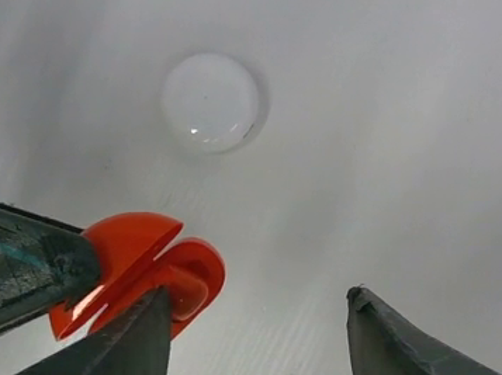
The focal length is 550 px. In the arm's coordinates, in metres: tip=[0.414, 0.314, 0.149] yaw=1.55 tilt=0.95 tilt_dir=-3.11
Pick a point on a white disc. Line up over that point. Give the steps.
White disc: pixel (211, 94)
Going straight down, the gripper lands at: (281, 283)
Gap right in the image ~ -0.033 m
Gap up in the image ~ 0.093 m
Image right, in the arm's axes = (cos(yaw), sin(yaw)) = (cos(1.55), sin(1.55)) = (0.021, 1.000)
Image up, in the arm's axes = (-sin(yaw), cos(yaw)) = (-1.000, 0.021)
Move = gap right * image right + gap up * image up = -0.033 * (0.021, 1.000) + 0.093 * (-1.000, 0.021) = (-0.094, -0.031) m
Target = tip + move = (0.414, 0.314) + (-0.094, -0.031) = (0.320, 0.283) m
Distance to move = sqrt((-0.094)**2 + (-0.031)**2) = 0.099 m
Lined up to begin with (within 0.02 m)? 0.099 >= 0.02, so no
